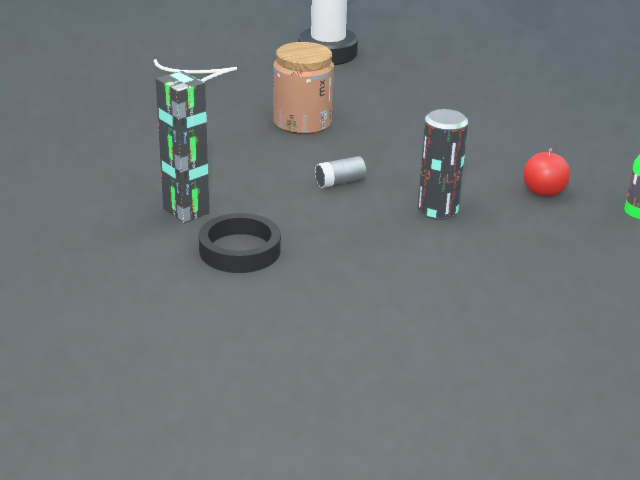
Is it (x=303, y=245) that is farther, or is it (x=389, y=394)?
(x=303, y=245)

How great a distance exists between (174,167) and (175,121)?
0.214ft

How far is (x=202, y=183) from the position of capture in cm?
130.4

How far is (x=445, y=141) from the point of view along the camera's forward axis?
1.275m

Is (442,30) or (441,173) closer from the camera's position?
(441,173)

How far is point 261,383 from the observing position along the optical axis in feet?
3.447

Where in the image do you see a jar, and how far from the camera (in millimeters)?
[303, 88], 1493 millimeters

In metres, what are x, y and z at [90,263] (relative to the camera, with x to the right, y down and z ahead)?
(-0.270, 0.028, 1.229)

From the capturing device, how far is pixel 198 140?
1270mm

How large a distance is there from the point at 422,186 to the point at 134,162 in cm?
40.9

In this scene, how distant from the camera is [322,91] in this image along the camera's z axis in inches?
59.30

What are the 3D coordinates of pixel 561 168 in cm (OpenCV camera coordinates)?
(31.6, -9.4, 136.6)

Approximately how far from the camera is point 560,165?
1.367 metres

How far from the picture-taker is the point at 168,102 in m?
1.242

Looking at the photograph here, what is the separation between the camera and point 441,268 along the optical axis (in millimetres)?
1240

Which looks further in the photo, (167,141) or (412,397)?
(167,141)

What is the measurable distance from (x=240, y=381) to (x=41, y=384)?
0.649 ft

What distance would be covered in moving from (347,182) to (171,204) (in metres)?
0.242
